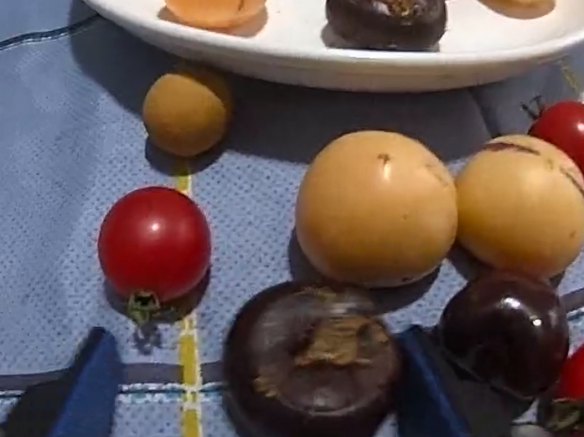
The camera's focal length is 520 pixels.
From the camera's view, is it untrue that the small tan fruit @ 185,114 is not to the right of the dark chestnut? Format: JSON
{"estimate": "no"}
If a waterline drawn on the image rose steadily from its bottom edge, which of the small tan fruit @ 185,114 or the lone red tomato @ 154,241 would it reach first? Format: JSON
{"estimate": "the lone red tomato"}
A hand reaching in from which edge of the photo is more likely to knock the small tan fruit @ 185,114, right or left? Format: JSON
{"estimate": "left"}
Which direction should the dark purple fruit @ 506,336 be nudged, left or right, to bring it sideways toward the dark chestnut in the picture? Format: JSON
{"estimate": "left"}
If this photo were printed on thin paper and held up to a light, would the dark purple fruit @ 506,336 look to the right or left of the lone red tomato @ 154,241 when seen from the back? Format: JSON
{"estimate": "left"}
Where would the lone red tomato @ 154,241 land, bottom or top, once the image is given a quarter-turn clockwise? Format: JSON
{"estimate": "top"}
